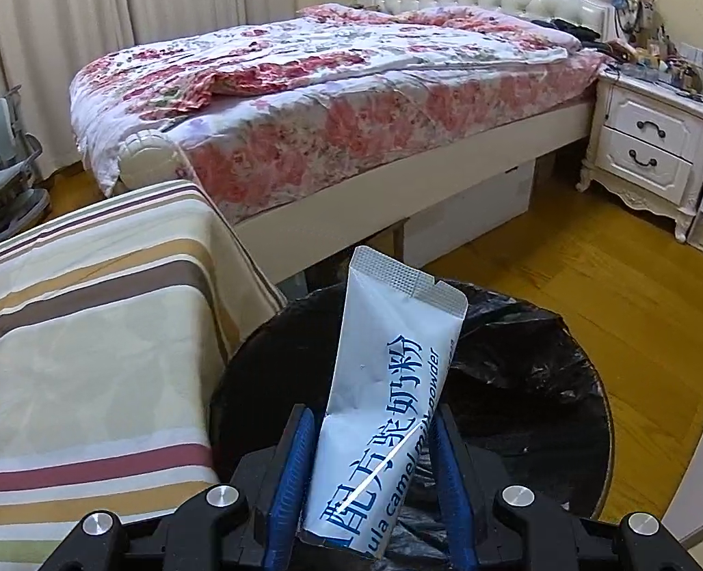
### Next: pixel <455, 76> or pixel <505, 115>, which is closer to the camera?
Pixel <455, 76>

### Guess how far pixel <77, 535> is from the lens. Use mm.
About 56 mm

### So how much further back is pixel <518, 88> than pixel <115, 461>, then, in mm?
About 887 mm

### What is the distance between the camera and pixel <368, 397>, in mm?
About 112 mm

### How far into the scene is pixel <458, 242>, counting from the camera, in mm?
About 1321 mm

